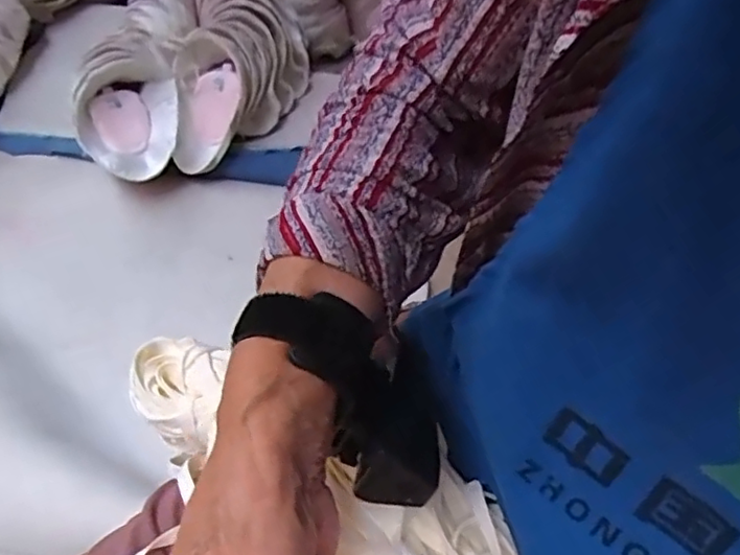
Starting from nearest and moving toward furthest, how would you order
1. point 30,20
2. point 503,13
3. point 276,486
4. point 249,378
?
1. point 276,486
2. point 249,378
3. point 503,13
4. point 30,20

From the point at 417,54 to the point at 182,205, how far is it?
794 mm

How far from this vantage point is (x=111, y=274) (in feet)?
3.124

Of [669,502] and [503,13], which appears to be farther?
[503,13]

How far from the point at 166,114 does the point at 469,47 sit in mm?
886

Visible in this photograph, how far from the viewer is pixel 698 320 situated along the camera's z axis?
21.6 cm

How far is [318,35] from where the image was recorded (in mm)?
1289

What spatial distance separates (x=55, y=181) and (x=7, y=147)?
0.126 metres

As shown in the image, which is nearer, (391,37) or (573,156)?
(573,156)

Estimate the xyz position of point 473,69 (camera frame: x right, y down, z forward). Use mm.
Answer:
(41, -84, 282)

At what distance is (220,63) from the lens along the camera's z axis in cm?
112.1

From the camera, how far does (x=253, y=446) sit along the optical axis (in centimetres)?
21.2

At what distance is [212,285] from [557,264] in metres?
0.786

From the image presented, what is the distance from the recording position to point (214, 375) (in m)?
0.345

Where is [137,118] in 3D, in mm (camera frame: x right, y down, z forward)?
(-373, -251, 1050)

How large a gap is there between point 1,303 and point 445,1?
79.9 centimetres

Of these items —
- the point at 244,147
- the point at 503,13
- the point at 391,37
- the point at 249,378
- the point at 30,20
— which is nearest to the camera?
the point at 249,378

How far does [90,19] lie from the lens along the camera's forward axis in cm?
140.5

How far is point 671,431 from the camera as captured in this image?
9.20 inches

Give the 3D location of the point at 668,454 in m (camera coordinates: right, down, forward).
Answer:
(0.103, 0.062, 0.235)

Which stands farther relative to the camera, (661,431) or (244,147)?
(244,147)

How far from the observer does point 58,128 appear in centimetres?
121.1

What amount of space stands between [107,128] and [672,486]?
0.992 m
